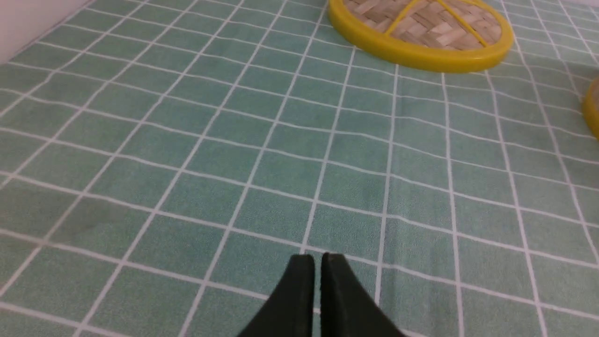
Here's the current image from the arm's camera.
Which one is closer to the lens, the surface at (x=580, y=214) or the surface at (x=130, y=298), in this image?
the surface at (x=130, y=298)

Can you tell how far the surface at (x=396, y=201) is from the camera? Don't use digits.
thirty centimetres

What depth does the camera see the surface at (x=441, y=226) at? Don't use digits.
twenty-nine centimetres

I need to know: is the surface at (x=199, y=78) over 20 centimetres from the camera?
yep

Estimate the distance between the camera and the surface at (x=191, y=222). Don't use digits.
twenty-seven centimetres

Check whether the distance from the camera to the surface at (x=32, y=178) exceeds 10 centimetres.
yep

